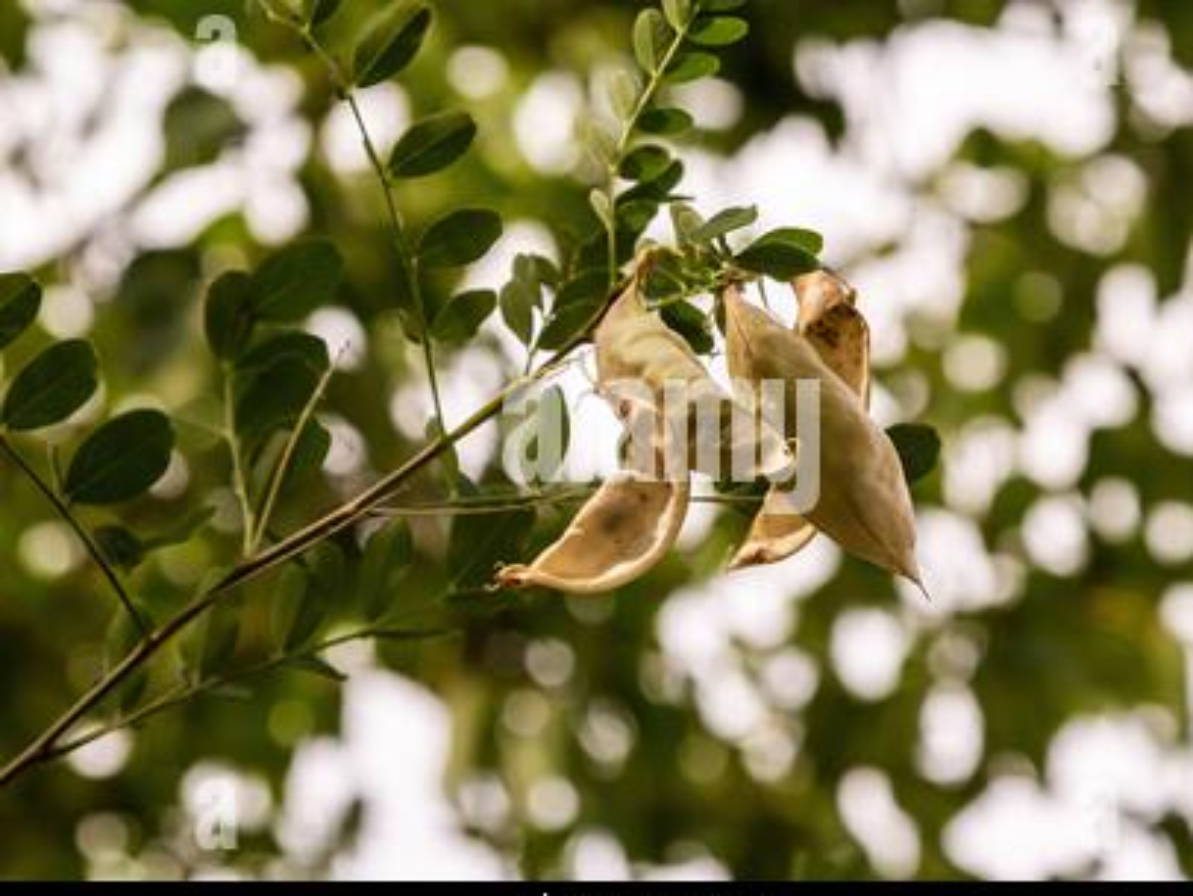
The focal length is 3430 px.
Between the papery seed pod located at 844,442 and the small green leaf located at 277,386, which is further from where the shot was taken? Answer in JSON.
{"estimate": "small green leaf"}

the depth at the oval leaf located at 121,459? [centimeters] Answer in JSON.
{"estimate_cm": 64.9}

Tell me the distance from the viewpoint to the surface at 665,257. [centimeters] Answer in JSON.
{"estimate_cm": 61.2}

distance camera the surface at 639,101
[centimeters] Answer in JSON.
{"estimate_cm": 63.2}

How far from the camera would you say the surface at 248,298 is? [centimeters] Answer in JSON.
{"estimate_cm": 66.6}

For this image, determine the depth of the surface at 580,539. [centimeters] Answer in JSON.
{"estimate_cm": 58.5}

